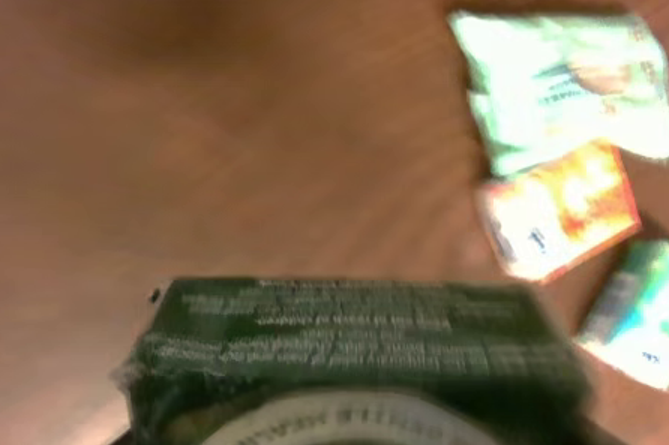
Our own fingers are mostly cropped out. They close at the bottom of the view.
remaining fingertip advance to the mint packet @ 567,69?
Looks like 18.5 centimetres.
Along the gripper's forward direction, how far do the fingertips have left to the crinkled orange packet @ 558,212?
It's 16.9 centimetres.
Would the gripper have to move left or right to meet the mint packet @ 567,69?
Right!
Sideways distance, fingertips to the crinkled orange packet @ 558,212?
That's 11.1 centimetres right.
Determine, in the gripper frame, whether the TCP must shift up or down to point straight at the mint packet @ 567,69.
Move the gripper up.
